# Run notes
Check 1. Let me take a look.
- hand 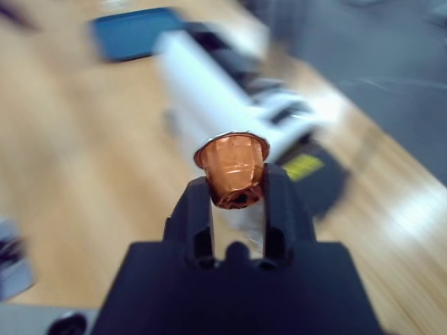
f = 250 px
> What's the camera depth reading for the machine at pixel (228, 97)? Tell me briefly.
It's about 0.255 m away.
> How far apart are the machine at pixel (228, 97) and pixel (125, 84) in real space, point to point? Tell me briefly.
They're about 0.391 m apart.
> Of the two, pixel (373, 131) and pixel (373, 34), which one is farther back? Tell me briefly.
Looks like pixel (373, 34).
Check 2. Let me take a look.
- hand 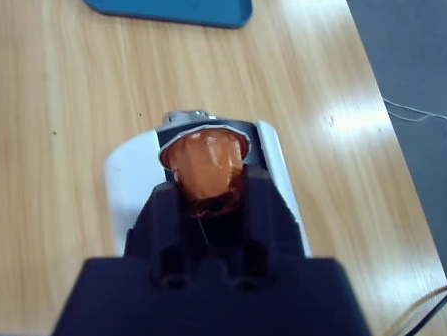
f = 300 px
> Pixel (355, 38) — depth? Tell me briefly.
0.511 m from the camera.
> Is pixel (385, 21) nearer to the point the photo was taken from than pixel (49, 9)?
No.
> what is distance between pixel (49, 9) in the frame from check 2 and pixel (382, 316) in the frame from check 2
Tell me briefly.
Looks like 0.573 m.
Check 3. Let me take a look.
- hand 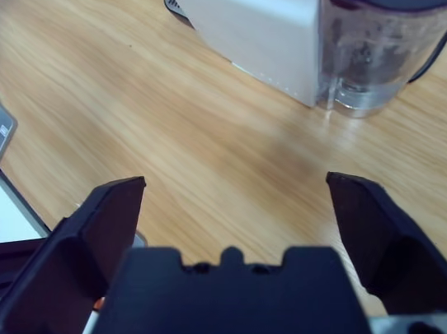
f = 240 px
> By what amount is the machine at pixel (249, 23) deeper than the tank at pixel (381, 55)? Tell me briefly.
0.049 m more distance.
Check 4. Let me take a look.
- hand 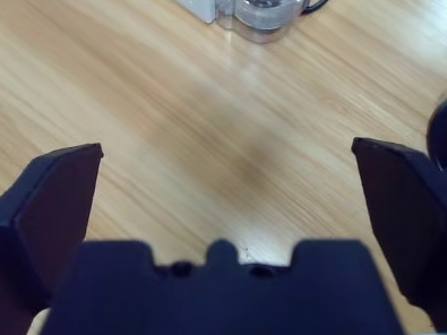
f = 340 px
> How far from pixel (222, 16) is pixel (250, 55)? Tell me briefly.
They're about 0.045 m apart.
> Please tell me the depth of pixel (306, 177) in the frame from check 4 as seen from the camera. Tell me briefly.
I'd say 0.315 m.
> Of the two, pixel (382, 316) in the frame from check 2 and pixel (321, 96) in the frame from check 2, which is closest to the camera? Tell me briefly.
That would be pixel (382, 316) in the frame from check 2.
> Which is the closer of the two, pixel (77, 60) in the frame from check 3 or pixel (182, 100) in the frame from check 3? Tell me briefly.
Looks like pixel (182, 100) in the frame from check 3.
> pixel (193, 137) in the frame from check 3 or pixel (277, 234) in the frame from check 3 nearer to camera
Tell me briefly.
It's pixel (277, 234) in the frame from check 3.
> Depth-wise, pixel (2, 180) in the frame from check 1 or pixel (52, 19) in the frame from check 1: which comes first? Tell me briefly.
Pixel (2, 180) in the frame from check 1 is closer to the camera.
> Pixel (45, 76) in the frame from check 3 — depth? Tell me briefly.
0.472 m, roughly.
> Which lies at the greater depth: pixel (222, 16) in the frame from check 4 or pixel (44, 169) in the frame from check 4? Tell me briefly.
Looks like pixel (222, 16) in the frame from check 4.
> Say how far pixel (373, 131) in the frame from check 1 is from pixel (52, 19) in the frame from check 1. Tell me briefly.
0.826 m
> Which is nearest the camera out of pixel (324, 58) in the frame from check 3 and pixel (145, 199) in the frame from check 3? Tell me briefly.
Pixel (324, 58) in the frame from check 3 is closest.
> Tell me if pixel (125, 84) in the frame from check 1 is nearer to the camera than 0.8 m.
Yes.
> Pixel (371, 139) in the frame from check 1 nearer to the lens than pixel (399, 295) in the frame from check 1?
No.
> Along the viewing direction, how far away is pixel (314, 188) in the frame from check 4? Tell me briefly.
It's 0.314 m away.
